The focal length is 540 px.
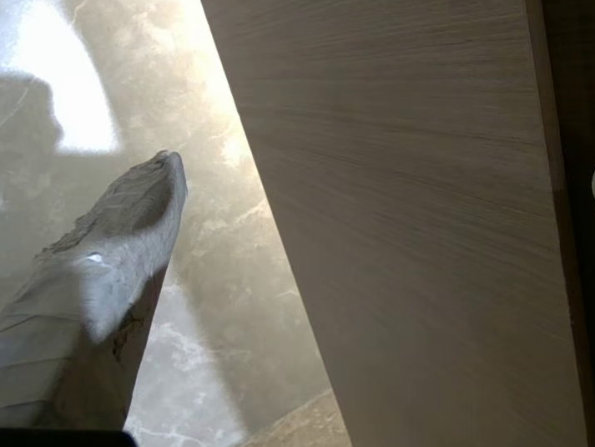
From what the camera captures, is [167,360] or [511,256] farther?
[167,360]

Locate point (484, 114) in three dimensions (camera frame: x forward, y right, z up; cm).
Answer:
(13.8, 5.0, 2.9)

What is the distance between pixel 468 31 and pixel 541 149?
3.5 centimetres

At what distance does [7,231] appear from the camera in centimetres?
62.6

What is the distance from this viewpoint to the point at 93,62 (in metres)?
0.630

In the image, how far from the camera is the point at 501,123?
0.133 metres

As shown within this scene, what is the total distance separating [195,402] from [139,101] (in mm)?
403

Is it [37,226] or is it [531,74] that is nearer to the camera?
[531,74]

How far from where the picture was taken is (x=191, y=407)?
753 millimetres

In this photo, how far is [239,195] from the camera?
722 mm

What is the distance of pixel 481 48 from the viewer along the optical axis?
0.129 m

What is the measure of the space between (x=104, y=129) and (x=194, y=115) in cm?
10.6

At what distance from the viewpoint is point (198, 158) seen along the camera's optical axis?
0.692 m

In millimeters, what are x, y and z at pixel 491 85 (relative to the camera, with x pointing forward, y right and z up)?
(131, 49, 35)

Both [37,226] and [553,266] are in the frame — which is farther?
[37,226]

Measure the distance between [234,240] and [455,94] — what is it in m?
0.601

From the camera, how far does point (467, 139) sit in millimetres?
149

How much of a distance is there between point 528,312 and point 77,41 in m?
0.606

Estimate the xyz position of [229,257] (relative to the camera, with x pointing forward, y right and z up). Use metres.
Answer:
(0.732, -0.089, -0.044)

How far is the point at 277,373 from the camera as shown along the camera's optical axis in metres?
0.796
